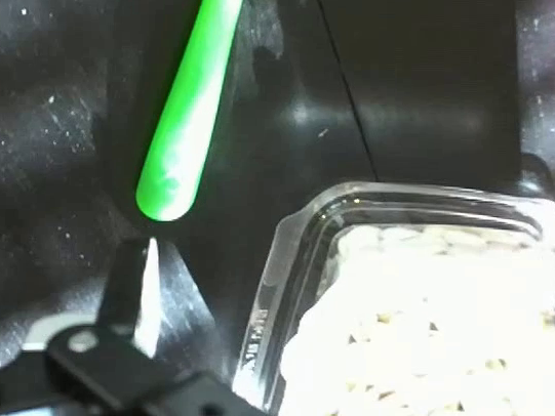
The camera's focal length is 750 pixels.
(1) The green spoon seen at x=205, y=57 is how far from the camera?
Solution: About 257 mm.
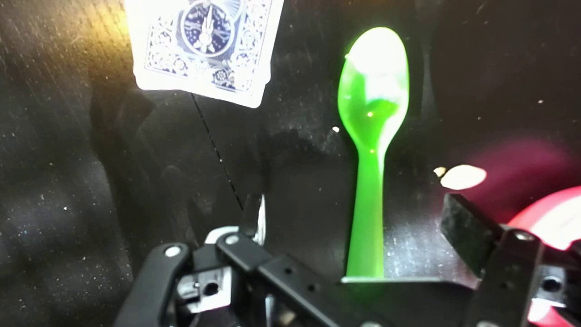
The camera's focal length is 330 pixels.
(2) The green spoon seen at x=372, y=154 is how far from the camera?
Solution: About 162 mm.
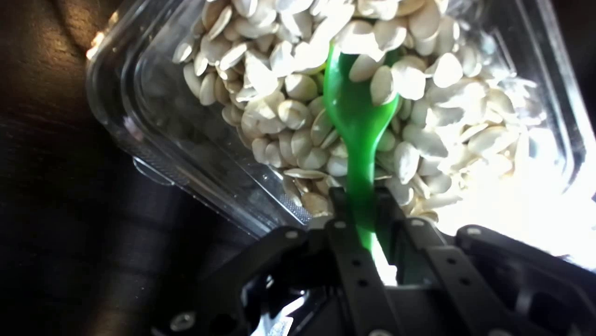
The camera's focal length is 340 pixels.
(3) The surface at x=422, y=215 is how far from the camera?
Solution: About 173 mm.
